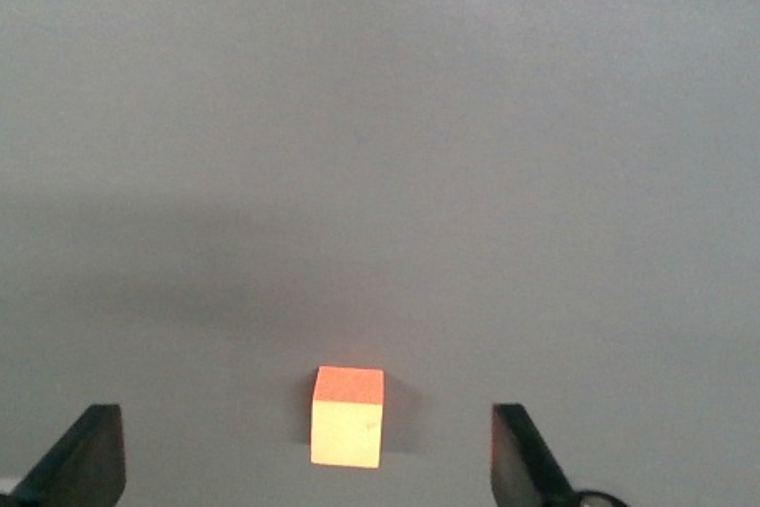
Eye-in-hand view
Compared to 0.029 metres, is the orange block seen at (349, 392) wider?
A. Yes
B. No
A
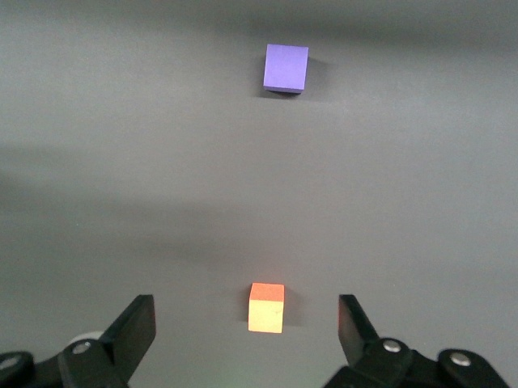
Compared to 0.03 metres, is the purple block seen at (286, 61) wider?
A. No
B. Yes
B
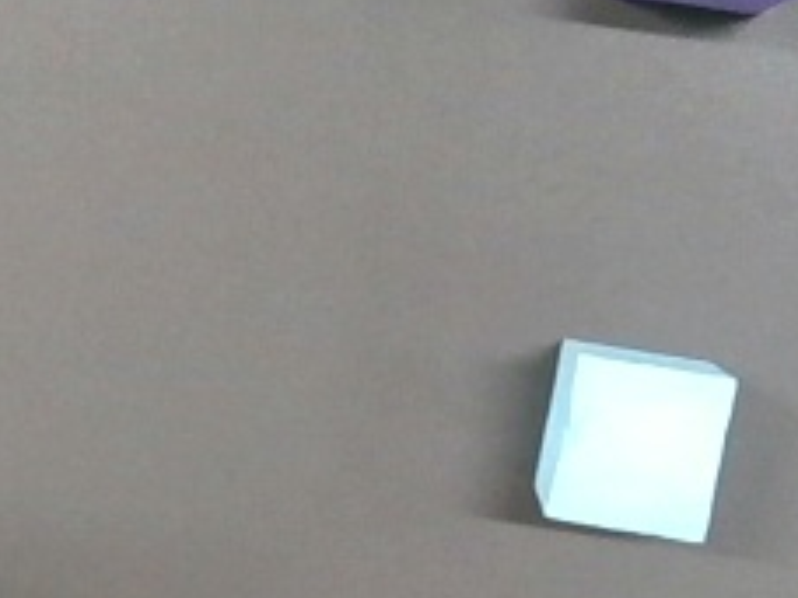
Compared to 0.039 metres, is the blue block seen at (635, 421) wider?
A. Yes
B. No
A
